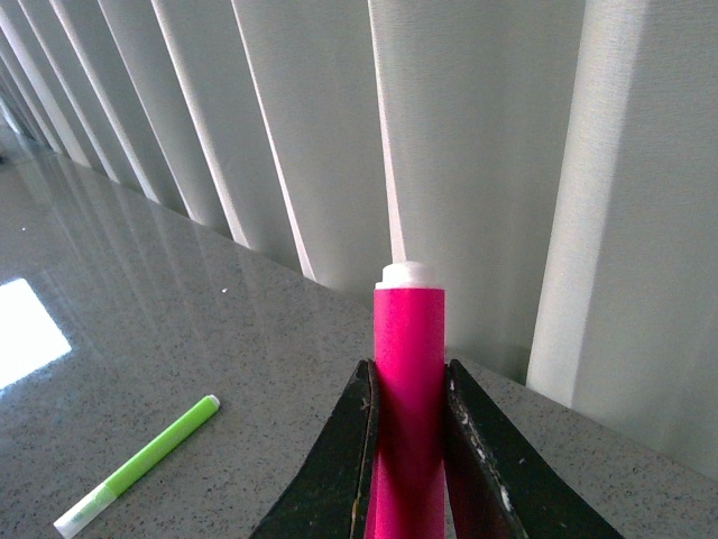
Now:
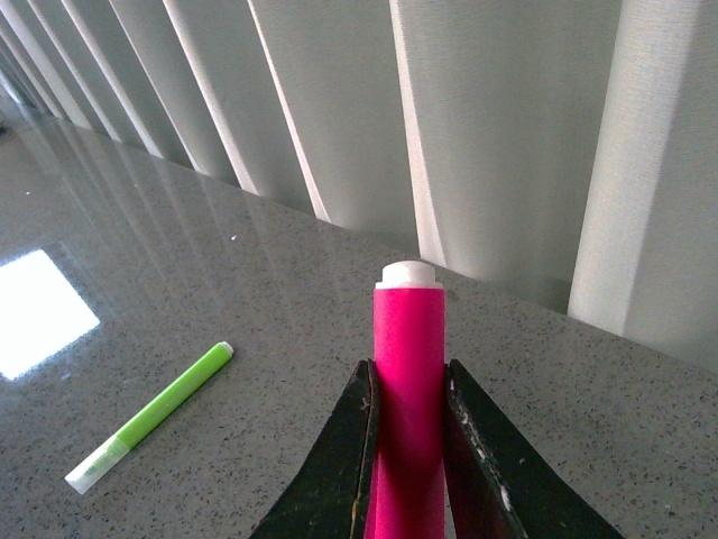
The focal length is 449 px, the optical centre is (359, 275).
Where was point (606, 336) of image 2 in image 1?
[557, 407]
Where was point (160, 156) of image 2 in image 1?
[157, 201]
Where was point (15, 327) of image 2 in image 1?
[6, 367]
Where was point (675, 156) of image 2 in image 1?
[605, 267]
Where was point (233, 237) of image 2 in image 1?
[224, 290]
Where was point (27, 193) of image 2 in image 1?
[23, 229]
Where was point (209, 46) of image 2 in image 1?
[215, 119]
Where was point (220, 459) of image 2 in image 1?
[202, 510]
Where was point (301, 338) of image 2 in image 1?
[283, 394]
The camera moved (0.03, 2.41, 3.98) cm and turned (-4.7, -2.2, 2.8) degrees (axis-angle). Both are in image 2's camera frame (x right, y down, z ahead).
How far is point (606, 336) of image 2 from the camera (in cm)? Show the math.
In image 1: (557, 407)
Lens distortion: small
Corrected for the turn = (557, 407) rotated by (4.7, 2.2, -2.8) degrees = (579, 360)
Disparity in x = 579 - 606 = -27 px
Pixels from centre = 579 - 359 = 220 px
Depth = (focal length × move right - pixels from centre × move ahead) / disparity = (449 × 0.03 - 220 × 3.98) / (-27) = (13.47 - 875.6) / (-27) = -862.13 / (-27) = 31.9 cm
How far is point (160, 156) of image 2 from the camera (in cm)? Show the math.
In image 1: (157, 201)
Lens distortion: small
Corrected for the turn = (157, 201) rotated by (4.7, 2.2, -2.8) degrees = (170, 174)
Disparity in y = 174 - 156 = 18 px
Pixels from centre = 174 - 275 = -101 px
Depth = (focal length × move down - pixels from centre × move ahead) / disparity = (449 × 2.41 - (-101) × 3.98) / 18 = (1082.09 - (-401.98)) / 18 = 1484.07 / 18 = 82.4 cm
